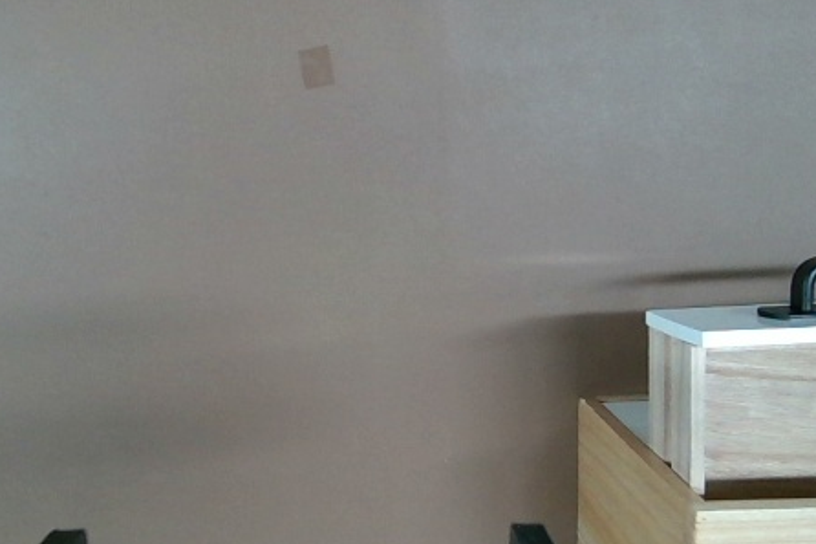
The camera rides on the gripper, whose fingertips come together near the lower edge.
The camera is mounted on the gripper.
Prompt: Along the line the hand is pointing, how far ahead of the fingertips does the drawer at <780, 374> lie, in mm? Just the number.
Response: 234

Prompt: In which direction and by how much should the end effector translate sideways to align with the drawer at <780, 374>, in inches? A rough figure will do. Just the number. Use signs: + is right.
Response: 10

